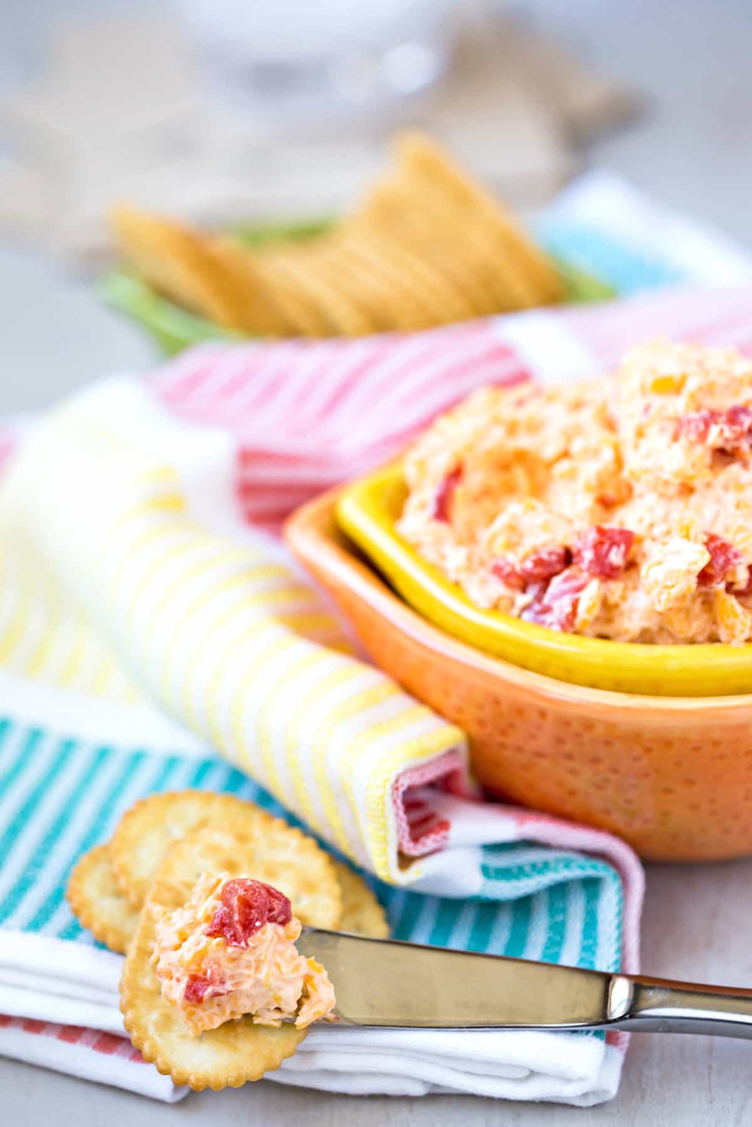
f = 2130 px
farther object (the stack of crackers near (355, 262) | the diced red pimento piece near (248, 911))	stack of crackers
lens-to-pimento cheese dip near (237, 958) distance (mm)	338
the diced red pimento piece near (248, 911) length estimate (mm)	14
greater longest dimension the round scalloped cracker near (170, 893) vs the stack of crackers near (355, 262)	stack of crackers
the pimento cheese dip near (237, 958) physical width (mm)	33
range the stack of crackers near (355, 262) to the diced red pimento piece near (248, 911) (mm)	258
